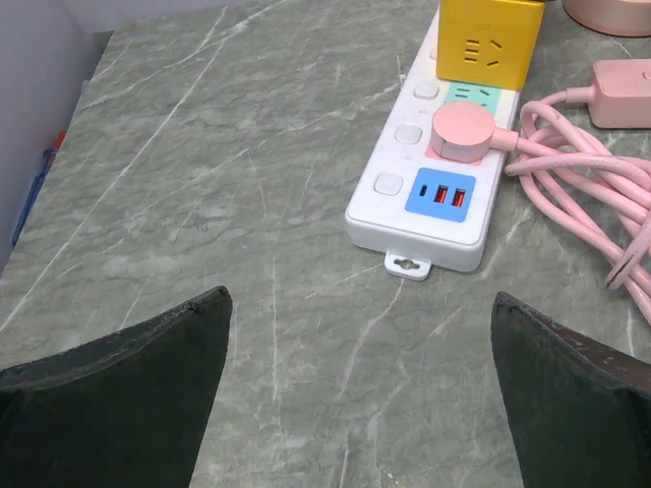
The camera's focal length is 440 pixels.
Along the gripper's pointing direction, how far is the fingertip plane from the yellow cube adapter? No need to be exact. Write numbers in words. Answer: Eighteen centimetres.
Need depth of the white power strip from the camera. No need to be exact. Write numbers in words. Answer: Twenty-four centimetres.
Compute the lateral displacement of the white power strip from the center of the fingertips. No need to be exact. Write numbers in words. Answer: Right three centimetres.
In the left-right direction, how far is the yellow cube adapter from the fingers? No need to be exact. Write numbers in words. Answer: Right seven centimetres.
